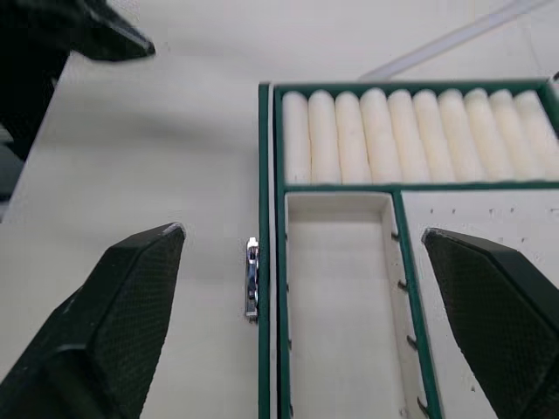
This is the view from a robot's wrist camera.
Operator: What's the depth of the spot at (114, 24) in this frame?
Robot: Somewhere near 11.6 centimeters.
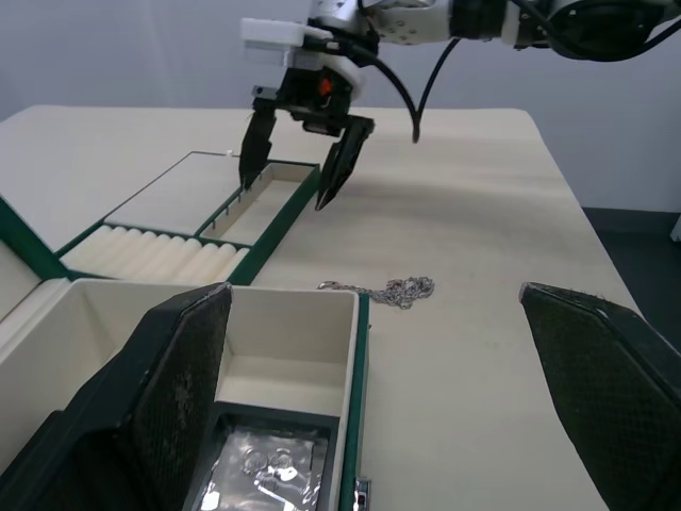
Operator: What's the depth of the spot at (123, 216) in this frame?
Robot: Somewhere near 35.6 centimeters.
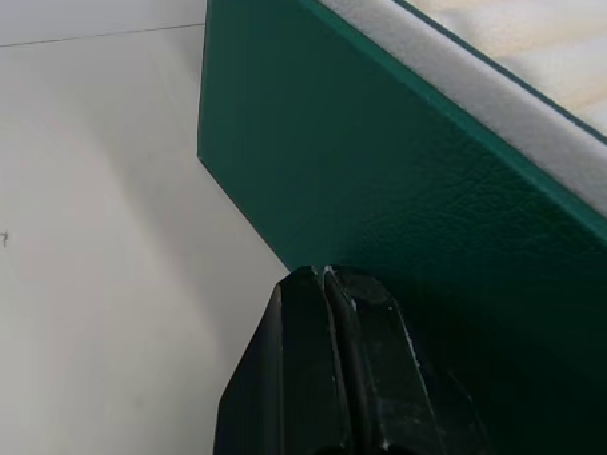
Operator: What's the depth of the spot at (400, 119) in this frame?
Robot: Somewhere near 7.3 centimeters.
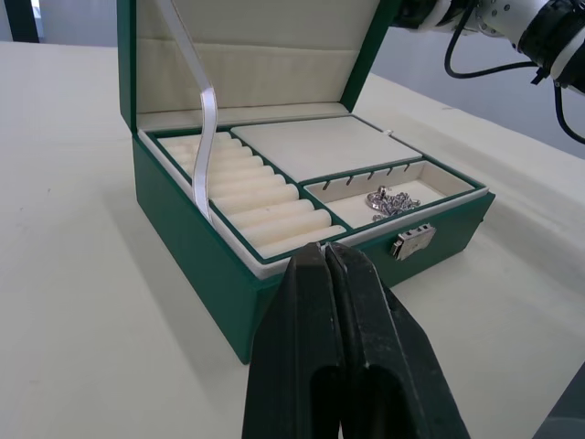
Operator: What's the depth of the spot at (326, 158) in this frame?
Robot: Somewhere near 27.0 centimeters.
